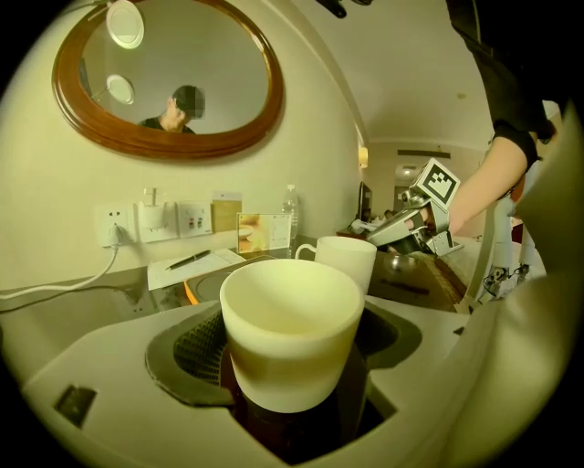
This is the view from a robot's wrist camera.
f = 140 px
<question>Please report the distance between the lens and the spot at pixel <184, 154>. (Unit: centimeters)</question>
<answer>Around 25.3cm.</answer>
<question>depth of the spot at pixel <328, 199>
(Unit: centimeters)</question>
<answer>It's about 100.0cm away.</answer>
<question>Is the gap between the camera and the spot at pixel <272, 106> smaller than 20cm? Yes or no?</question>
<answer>No.</answer>
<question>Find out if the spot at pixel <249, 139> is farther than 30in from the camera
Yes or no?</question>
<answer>No.</answer>
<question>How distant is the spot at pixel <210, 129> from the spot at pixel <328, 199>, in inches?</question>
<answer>Straight line: 34.3in.</answer>
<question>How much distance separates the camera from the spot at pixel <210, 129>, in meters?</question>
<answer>Roughly 0.293m from the viewpoint.</answer>
